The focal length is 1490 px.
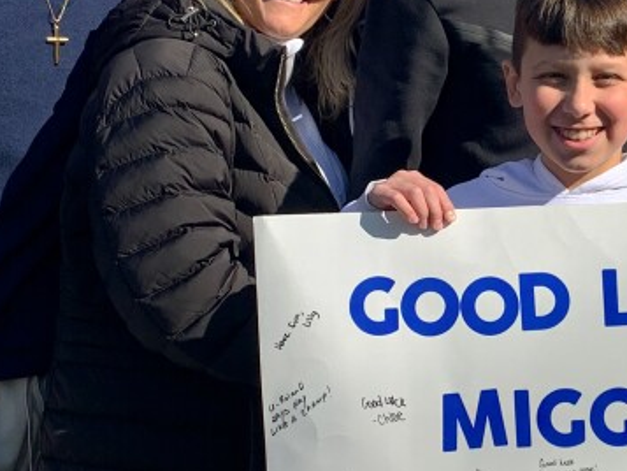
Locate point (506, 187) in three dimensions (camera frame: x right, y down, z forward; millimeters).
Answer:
(378, -94, 2907)

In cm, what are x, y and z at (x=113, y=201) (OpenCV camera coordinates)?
(-36, -6, 277)

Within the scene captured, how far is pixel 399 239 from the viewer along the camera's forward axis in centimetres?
276

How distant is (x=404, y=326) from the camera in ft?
9.15

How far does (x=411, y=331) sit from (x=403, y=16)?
0.70 m

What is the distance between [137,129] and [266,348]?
466 millimetres

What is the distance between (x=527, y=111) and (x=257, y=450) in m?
0.84

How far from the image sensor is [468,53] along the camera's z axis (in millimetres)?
3073

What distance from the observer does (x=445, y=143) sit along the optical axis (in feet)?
10.3

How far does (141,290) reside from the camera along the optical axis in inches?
108

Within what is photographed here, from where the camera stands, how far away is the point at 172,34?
2.89 meters

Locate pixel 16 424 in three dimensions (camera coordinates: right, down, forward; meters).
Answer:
(-0.65, 0.41, 3.39)

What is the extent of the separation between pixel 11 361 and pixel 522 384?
1165mm

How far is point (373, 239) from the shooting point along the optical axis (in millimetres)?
2766

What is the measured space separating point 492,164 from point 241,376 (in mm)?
706

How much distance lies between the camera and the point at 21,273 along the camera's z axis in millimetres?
3275

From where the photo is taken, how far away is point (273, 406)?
277 centimetres

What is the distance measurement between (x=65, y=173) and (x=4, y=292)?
16.2 inches
